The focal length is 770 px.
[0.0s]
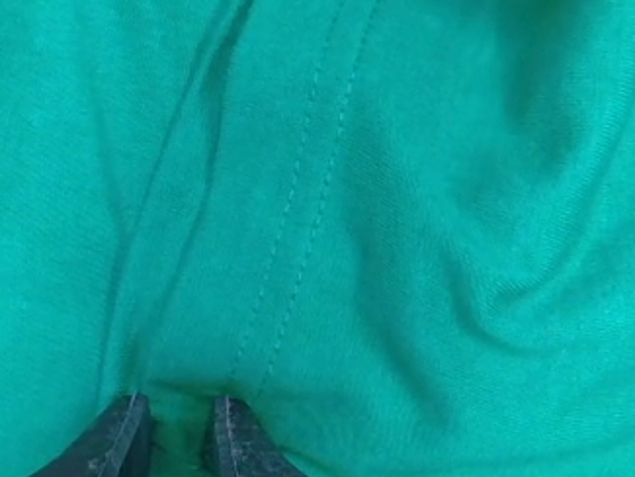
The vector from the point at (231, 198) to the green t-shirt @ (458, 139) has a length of 1.7 in.
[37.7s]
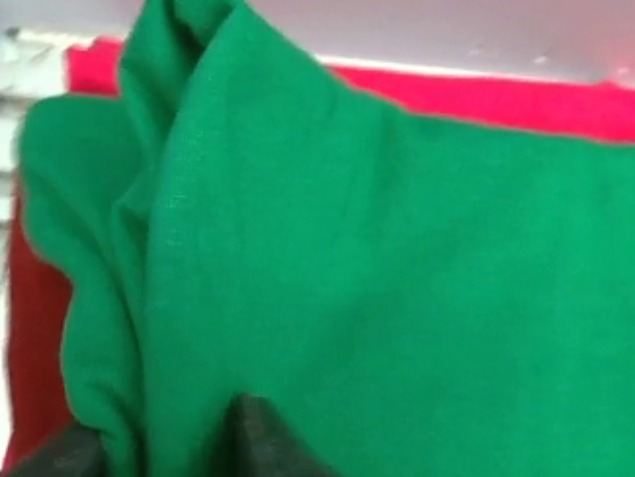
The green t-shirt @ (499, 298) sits 7.9 in from the camera.
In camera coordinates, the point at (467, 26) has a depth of 9.5 in.
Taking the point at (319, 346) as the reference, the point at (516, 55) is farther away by 3.1 in.
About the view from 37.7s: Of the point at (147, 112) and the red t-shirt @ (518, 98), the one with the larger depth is the red t-shirt @ (518, 98).
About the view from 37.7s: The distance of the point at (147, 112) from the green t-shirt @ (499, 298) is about 3.9 in.
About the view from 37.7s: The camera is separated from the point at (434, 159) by 8.2 in.
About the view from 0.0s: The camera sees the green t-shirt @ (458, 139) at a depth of 5.9 in.
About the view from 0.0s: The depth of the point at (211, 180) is 5.8 in.
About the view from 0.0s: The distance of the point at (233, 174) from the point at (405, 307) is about 1.6 in.
